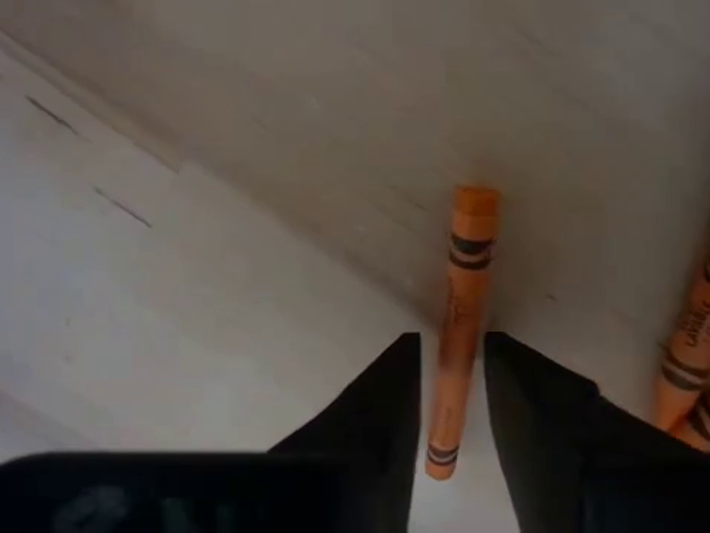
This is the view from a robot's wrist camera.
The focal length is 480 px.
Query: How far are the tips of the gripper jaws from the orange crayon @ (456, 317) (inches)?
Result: 0.4 in
